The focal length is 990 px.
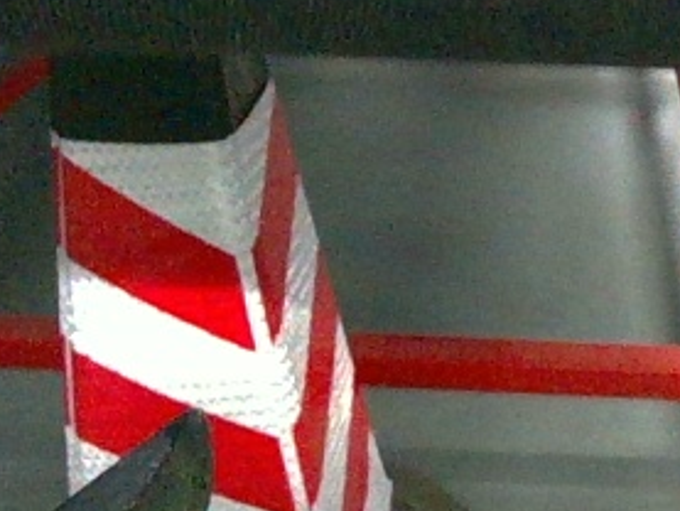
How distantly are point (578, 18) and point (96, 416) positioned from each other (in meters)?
0.57

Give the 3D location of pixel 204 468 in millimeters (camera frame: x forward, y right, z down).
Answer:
(103, -13, 21)

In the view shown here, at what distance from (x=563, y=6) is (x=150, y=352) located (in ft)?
1.71

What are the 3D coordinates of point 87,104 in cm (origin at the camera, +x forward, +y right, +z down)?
(55.6, -13.2, -8.2)

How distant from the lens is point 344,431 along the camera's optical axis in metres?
0.76

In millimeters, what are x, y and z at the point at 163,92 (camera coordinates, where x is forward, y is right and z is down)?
(547, -92, -88)

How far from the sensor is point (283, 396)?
0.64 metres

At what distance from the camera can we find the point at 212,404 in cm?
63.6

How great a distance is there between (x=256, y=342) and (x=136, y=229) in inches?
3.81

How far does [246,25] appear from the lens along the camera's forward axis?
0.14 m

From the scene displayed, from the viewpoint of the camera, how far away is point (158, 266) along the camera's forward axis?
596mm

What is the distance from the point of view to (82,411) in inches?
25.64

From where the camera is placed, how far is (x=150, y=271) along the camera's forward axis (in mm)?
598

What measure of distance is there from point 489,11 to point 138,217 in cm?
46.9

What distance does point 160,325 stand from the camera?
0.61m

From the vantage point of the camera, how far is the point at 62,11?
15.0cm
